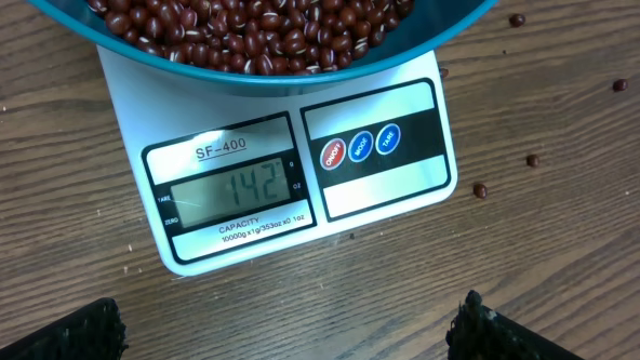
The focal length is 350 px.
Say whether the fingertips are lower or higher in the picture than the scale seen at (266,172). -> lower
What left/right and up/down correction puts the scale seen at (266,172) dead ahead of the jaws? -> 0.013 metres left, 0.010 metres up
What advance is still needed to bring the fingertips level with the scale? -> 0.081 metres
